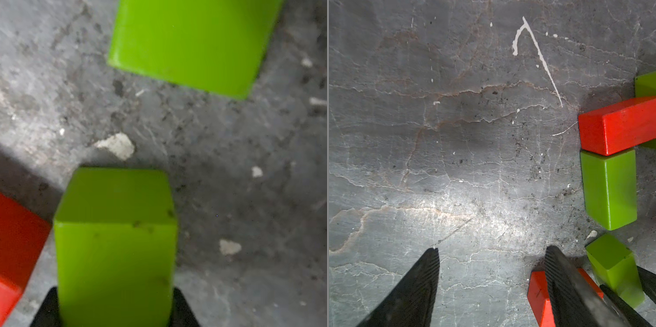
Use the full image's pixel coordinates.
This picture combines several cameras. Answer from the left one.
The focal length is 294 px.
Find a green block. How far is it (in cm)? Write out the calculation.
Pixel: (114, 229)
Edges: (57, 281), (172, 281)
Apparent size = 172 - 57 = 115 px
Actual size ≈ 2.9 cm
Distance from the camera = focal length × actual size / apparent size = 294 × 2.9 / 115 = 7.4 cm
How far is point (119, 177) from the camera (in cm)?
9.0
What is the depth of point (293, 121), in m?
0.088
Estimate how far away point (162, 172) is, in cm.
9.3
